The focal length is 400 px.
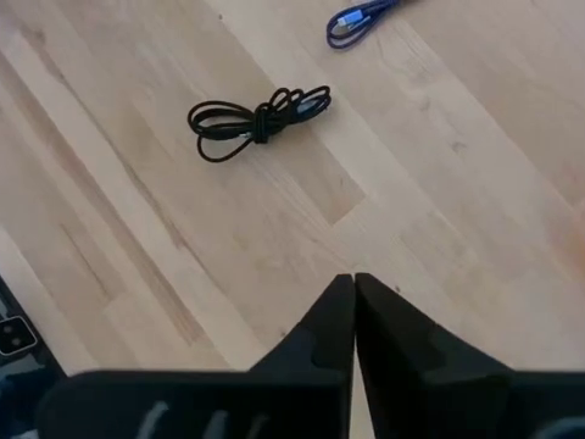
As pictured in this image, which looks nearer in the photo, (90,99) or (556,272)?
(556,272)

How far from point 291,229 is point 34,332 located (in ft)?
1.156

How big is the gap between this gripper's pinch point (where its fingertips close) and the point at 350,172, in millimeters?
305

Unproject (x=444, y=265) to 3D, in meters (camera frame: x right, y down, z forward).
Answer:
(0.150, 0.045, 0.381)

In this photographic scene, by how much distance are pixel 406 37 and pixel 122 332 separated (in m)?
0.453

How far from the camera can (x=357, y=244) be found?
1.319 ft

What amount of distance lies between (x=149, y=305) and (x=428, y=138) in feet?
1.178

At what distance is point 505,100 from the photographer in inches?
14.32

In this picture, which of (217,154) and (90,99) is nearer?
(217,154)

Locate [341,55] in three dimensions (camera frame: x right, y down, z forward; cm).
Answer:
(5.1, -16.9, 40.3)

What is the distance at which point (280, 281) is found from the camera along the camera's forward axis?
0.424m

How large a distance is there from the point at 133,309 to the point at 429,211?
0.351 m

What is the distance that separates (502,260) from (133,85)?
0.441 m

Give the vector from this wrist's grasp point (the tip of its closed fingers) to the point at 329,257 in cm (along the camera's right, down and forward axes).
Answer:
(2.3, 2.1, 30.1)

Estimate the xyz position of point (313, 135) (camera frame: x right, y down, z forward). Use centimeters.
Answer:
(2.3, -8.7, 41.2)

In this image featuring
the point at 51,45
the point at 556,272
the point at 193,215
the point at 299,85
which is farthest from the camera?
the point at 51,45

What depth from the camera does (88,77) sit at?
1.564ft

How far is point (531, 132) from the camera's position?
358mm

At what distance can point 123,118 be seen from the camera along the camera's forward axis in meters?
0.466

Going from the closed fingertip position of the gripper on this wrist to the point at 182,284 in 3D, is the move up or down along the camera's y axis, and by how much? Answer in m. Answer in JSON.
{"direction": "down", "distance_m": 0.055}

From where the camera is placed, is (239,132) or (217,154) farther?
(217,154)

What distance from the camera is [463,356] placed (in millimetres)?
60

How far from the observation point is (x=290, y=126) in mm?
418

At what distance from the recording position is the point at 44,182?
1.626ft

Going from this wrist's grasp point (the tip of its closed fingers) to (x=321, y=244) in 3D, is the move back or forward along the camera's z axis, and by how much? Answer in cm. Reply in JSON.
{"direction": "forward", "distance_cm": 30.3}

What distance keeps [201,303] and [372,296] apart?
1.264ft

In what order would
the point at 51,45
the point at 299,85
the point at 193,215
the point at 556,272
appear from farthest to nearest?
the point at 51,45, the point at 193,215, the point at 299,85, the point at 556,272
